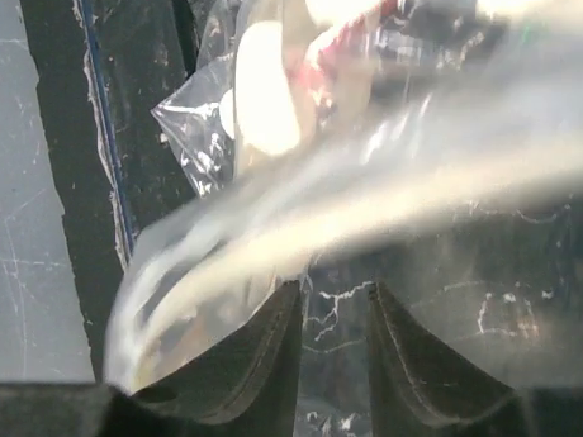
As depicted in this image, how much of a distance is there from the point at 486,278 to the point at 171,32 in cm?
19.7

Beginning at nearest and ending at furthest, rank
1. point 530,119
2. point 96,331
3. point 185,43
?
point 530,119 < point 185,43 < point 96,331

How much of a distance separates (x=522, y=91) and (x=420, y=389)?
140 millimetres

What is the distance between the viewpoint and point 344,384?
0.24m

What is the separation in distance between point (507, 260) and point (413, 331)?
10.8cm

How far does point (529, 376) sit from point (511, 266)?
42mm

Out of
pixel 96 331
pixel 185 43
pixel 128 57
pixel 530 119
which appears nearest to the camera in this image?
pixel 530 119

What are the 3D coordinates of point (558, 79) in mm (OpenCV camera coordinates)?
(89, -46, 175)

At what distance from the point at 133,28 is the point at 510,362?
0.25 m

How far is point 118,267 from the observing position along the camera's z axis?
32.1 centimetres

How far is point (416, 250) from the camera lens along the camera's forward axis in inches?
8.52

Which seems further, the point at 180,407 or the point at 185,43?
the point at 185,43

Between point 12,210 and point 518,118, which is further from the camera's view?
point 12,210

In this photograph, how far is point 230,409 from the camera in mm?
64

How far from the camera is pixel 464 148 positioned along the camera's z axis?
196 mm

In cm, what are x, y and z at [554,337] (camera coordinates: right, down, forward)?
(9.4, 4.3, 18.9)

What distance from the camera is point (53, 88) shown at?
1.109 feet

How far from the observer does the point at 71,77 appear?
0.33m

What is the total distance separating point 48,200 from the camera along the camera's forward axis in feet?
1.16

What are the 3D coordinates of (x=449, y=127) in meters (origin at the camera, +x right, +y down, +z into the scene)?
(0.058, -0.033, 0.197)

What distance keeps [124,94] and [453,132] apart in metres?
0.19

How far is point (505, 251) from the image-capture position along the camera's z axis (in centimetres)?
19.6
